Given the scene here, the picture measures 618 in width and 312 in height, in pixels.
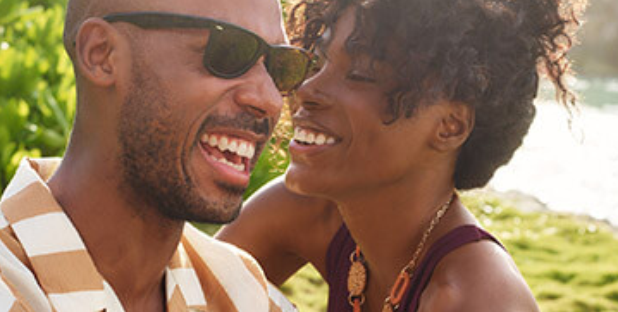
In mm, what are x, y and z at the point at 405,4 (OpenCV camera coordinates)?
(261, -410, 3158)

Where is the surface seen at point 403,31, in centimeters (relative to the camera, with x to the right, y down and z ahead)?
(25, -33, 313)

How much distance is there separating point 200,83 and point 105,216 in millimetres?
330

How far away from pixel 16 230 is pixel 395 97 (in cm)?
125

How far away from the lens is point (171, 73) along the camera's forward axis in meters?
2.34

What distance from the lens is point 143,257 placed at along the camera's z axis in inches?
94.8

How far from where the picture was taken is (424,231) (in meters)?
3.20

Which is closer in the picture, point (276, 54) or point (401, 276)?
point (276, 54)

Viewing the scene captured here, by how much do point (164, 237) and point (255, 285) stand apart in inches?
12.1

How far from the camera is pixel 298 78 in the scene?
2577 millimetres

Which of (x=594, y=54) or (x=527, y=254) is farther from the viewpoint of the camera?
(x=594, y=54)

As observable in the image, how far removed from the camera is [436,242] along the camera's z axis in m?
3.10

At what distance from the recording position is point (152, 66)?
7.70 feet

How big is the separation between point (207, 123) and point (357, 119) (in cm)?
84

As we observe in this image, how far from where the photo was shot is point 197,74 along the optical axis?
7.66ft

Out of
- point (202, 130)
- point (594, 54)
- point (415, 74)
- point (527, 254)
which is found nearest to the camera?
point (202, 130)

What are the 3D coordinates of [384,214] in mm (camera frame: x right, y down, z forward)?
(210, 162, 3224)

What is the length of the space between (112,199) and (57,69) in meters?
4.02

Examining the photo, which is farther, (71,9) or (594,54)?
(594,54)

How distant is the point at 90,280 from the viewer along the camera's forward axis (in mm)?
2216

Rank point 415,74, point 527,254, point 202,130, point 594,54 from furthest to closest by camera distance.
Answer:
1. point 594,54
2. point 527,254
3. point 415,74
4. point 202,130

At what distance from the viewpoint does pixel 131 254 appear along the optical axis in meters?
2.39

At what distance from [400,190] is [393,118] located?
0.22 metres
